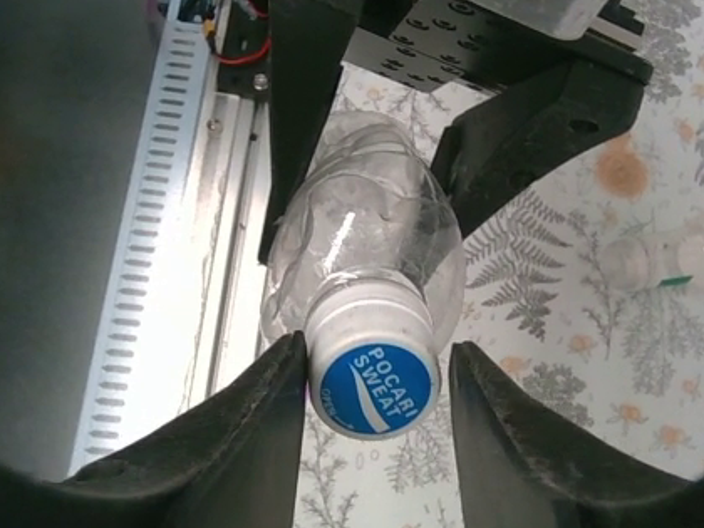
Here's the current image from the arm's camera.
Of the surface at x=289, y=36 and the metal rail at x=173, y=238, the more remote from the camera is the metal rail at x=173, y=238.
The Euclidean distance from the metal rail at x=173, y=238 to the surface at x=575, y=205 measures 31.7 cm.
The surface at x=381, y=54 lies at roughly 21.3 cm from the camera.
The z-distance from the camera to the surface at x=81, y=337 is 46.6 cm.
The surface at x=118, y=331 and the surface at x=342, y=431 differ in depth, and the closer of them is the surface at x=342, y=431.
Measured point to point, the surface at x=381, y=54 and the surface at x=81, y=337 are 34.3 cm apart.
